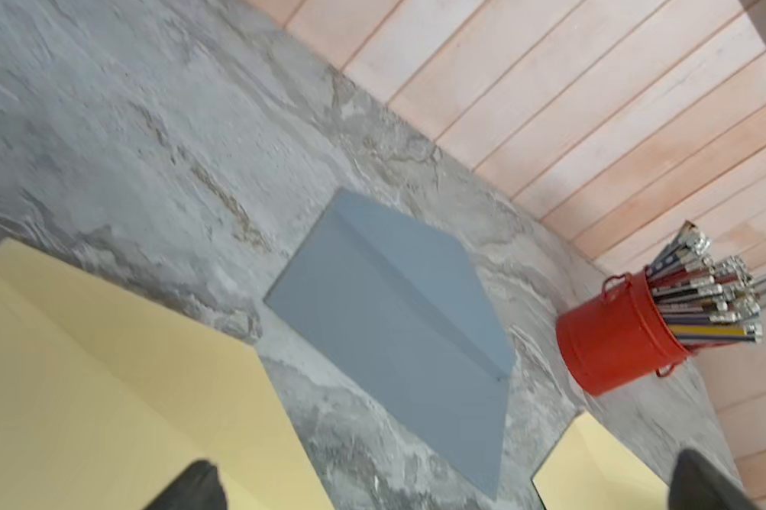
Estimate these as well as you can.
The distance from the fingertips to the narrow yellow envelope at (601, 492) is 17.6 in.
